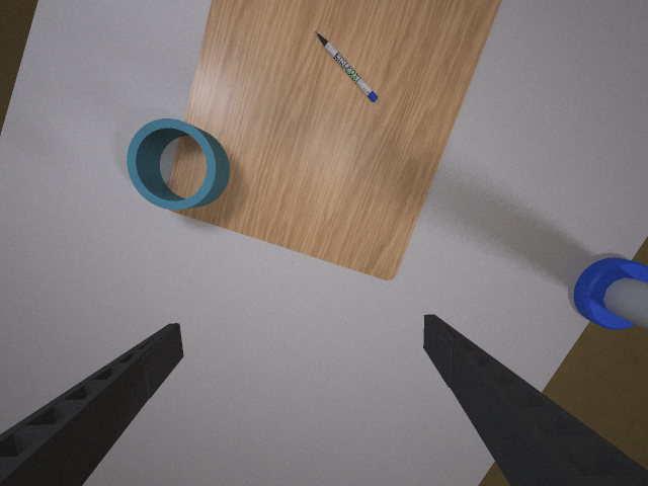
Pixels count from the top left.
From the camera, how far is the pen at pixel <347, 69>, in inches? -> approx. 13.7 inches
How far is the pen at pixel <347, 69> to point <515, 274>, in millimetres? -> approx. 329 millimetres
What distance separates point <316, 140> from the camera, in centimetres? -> approx. 36.8 centimetres
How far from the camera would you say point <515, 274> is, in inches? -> approx. 15.6 inches
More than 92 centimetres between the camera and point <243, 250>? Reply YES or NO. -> NO
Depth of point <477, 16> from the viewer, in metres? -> approx. 0.344 metres
